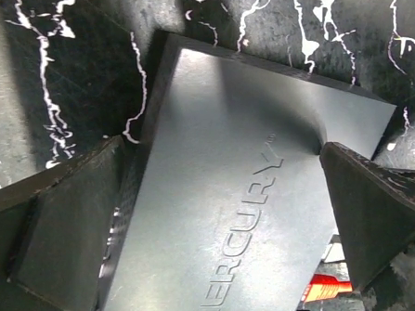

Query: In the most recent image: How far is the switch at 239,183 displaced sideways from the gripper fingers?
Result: Estimate: 0.2 inches to the right.
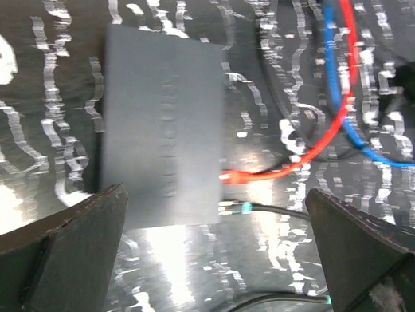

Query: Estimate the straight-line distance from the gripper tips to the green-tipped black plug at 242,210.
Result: The fingertips are 6.0 inches from the green-tipped black plug at 242,210.
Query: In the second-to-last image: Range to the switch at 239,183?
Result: About 5.7 inches.
